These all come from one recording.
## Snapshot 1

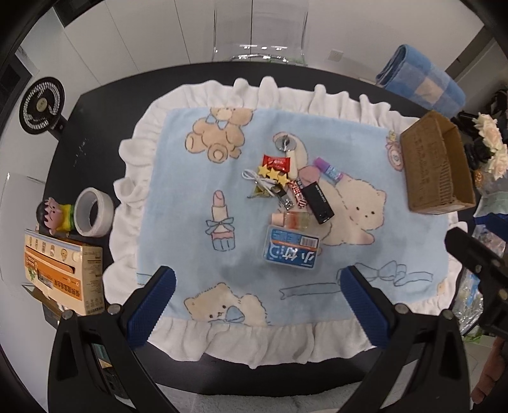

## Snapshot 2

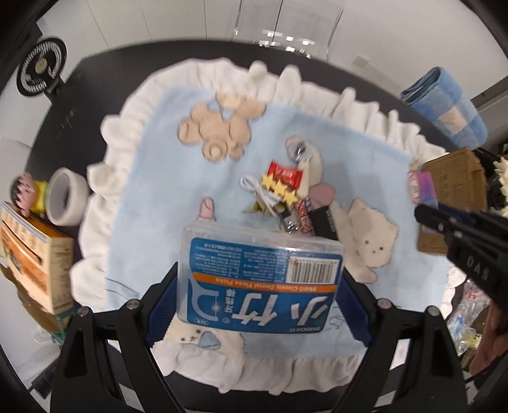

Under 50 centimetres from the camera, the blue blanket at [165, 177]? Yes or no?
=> Yes
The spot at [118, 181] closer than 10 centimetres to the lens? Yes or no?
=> No
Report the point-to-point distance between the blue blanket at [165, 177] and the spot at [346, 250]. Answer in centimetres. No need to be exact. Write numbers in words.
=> Twenty-nine centimetres
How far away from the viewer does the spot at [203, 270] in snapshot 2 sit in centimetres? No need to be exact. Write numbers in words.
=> Eight centimetres
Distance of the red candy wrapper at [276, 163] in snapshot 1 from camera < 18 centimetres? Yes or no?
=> No
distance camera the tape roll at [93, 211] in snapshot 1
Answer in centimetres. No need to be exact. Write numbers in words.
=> Thirty-one centimetres
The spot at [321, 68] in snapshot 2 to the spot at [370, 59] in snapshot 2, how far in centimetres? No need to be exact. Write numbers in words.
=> Ninety-eight centimetres
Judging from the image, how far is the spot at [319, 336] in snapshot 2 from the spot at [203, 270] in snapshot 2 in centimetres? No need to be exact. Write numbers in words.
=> Twenty-seven centimetres
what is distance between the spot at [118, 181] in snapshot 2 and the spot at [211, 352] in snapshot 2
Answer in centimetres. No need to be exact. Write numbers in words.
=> Twenty-nine centimetres
